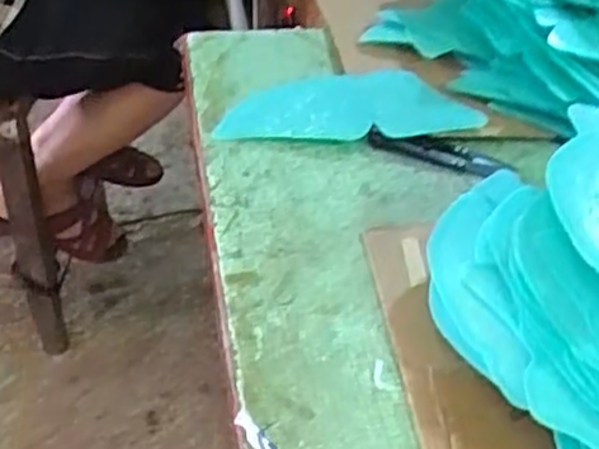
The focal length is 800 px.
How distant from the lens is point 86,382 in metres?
1.294

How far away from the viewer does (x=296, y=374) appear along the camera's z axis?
40.3cm

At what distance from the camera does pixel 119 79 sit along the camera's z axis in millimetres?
1058

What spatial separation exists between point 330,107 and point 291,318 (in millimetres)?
180

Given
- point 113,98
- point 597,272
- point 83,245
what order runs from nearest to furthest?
point 597,272 → point 113,98 → point 83,245

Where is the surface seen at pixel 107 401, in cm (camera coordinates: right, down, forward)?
(-30.3, 27.9, 126.9)

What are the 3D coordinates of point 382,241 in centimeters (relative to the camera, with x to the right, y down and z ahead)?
(4.9, 1.0, 47.4)

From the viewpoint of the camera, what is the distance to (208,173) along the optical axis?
20.17 inches

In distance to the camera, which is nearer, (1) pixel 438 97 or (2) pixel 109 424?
(1) pixel 438 97

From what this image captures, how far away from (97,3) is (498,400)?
2.477 ft

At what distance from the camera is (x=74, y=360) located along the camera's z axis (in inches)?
51.75

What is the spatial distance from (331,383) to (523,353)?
0.096 metres

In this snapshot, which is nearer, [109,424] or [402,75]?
[402,75]

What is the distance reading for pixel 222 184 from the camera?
19.92 inches

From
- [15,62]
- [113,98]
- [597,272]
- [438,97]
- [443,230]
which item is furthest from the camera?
[113,98]

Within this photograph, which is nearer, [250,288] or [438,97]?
[250,288]

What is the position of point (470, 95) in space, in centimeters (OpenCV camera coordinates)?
(12.1, -9.1, 56.8)

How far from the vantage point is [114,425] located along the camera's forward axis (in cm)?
124.1

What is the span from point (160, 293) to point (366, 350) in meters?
1.033

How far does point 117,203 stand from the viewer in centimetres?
157.5

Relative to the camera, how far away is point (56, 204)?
1.169 meters

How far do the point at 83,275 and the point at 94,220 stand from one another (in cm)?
28.6

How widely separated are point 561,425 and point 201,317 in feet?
3.563
